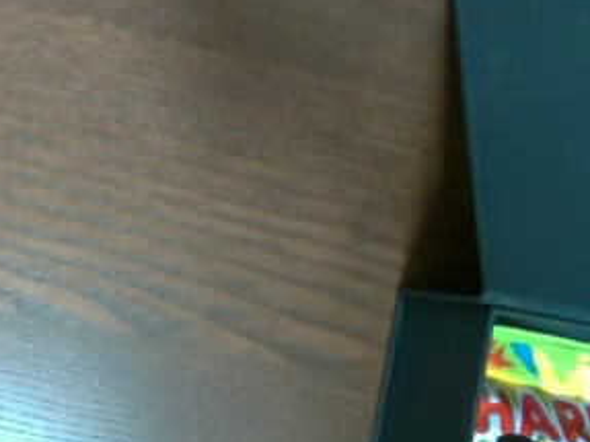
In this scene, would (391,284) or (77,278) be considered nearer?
(77,278)

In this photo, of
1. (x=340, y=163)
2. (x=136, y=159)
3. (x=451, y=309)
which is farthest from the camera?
(x=340, y=163)

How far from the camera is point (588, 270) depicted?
27.8 cm

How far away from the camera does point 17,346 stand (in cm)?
29.5

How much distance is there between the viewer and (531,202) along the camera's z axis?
28.8 cm

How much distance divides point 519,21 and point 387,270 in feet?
0.443

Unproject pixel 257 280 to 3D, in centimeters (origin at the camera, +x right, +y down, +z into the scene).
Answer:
(-1.9, 2.9, 32.4)

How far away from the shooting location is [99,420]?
303 mm

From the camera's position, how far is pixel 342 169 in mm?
336

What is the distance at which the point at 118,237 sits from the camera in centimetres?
30.9

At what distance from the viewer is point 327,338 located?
1.084 ft

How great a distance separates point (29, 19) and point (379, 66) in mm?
172

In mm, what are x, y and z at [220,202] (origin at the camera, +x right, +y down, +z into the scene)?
(-36, -9, 321)

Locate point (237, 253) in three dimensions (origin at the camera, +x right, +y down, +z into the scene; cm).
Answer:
(-2.9, 1.6, 32.2)

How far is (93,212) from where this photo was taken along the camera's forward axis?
0.306m

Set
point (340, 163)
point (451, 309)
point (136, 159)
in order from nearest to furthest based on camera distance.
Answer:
point (451, 309), point (136, 159), point (340, 163)

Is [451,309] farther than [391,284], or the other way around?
[391,284]

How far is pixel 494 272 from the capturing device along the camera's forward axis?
26.4 centimetres

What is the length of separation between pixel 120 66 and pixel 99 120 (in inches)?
1.09

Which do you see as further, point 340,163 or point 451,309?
point 340,163

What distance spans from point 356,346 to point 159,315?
0.097 metres

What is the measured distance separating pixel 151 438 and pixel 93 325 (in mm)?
60

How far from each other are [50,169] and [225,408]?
141 millimetres
